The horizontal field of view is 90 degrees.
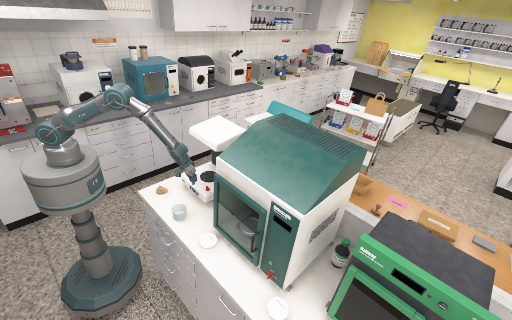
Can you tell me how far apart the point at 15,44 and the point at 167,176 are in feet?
6.17

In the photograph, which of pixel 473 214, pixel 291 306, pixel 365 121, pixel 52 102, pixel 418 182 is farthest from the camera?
pixel 365 121

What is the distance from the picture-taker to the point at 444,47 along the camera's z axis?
5671 mm

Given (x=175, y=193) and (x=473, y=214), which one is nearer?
(x=175, y=193)

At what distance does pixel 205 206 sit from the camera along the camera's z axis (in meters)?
1.57

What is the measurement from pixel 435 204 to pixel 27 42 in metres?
4.80

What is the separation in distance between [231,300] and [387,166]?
3.61 m

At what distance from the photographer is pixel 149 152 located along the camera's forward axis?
9.713ft

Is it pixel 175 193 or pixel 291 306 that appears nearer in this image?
pixel 291 306

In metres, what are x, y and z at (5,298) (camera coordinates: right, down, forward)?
(-1.827, 1.010, 1.855)

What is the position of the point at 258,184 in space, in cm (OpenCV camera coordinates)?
(1.0, 9.9, 103.1)

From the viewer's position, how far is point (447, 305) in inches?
27.69

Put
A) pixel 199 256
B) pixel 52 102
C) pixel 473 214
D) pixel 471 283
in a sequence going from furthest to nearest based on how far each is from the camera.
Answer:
pixel 473 214, pixel 52 102, pixel 199 256, pixel 471 283

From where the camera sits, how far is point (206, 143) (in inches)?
57.89

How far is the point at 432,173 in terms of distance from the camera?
3923mm

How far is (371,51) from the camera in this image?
6327mm

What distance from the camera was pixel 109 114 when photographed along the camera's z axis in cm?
253.4

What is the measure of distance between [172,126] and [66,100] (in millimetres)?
1026

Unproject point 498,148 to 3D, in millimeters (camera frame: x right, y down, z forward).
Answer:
(4727, -224, 4958)

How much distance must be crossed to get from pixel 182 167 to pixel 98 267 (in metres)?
1.05

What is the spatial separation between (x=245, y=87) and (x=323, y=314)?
3.17m

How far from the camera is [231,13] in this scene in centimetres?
333.8

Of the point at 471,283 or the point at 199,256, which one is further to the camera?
the point at 199,256
